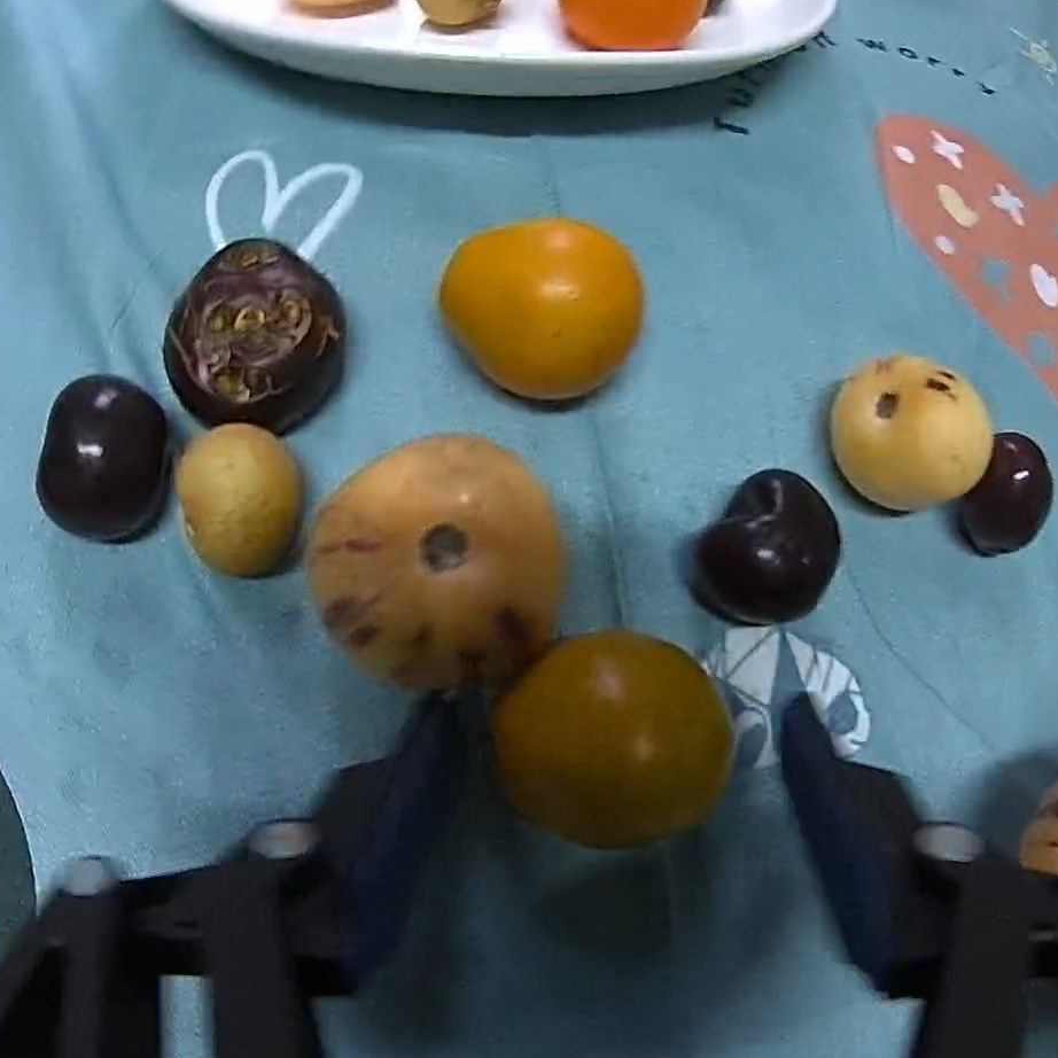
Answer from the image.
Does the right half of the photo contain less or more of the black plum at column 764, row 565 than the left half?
more
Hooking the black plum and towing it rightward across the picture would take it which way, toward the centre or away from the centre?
away from the centre
